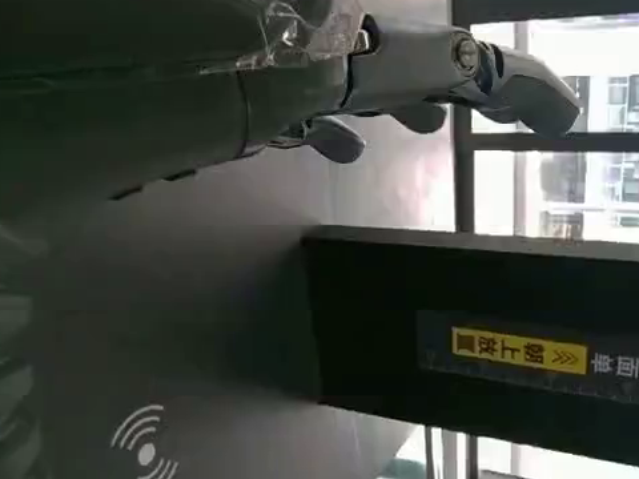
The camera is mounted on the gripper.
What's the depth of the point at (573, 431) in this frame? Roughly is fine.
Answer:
351 millimetres
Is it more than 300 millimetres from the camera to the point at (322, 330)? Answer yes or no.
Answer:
Yes
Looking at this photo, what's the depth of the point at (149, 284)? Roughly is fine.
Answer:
319 millimetres
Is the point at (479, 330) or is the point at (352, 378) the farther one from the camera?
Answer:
The point at (352, 378)
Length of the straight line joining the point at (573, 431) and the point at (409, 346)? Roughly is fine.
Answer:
126 millimetres
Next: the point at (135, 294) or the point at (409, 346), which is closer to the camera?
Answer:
The point at (135, 294)
